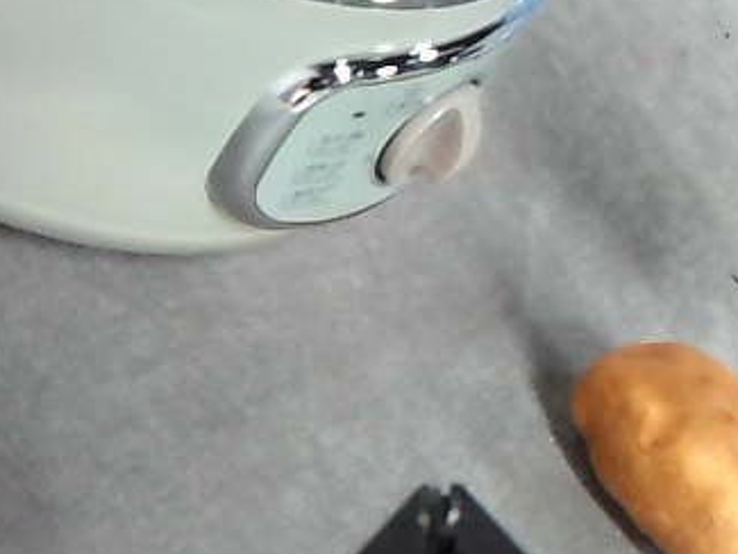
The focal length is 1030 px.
1. Which of the spot at pixel (552, 287) and the potato at pixel (689, 459) is at the greater distance from the camera?
The spot at pixel (552, 287).
2. If I drew a straight line from the spot at pixel (180, 421) to the potato at pixel (689, 459), how long would it be (m)?
0.173m.
3. Based on this photo, what's the distance between the spot at pixel (48, 264) and the spot at pixel (398, 137) (m)?
0.119m.
4. Estimate the distance from the camera to the spot at pixel (398, 137). [m]
0.291m.
5. What's the spatial distance between the spot at pixel (518, 225) and the spot at pixel (562, 548) (m)?
0.140m.
6. Range to the spot at pixel (562, 548) (m)?
0.364m.
7. What's the z-distance of the spot at pixel (332, 378) from the camera (m)?
0.355m.
